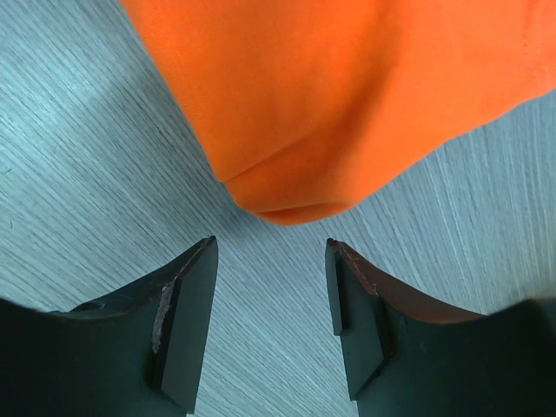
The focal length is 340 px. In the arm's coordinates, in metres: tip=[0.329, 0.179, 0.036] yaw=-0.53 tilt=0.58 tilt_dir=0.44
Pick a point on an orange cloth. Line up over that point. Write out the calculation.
Orange cloth: pixel (311, 100)
Where the gripper would land: (258, 228)
Offset right in the image ≈ 0.011 m
Offset up in the image ≈ 0.063 m
Image right, in the arm's axes = (cos(yaw), sin(yaw)) = (cos(-0.53), sin(-0.53)) = (0.863, -0.506)
Image up, in the arm's axes = (-sin(yaw), cos(yaw)) = (0.506, 0.863)
Move = offset right * image right + offset up * image up = 0.011 * (0.863, -0.506) + 0.063 * (0.506, 0.863) = (0.041, 0.049) m
Goal = tip + move = (0.329, 0.179) + (0.041, 0.049) = (0.370, 0.228) m
Distance to move = sqrt(0.041^2 + 0.049^2) = 0.064 m
Lined up before the move (within 0.02 m)? 0.064 >= 0.02, so no
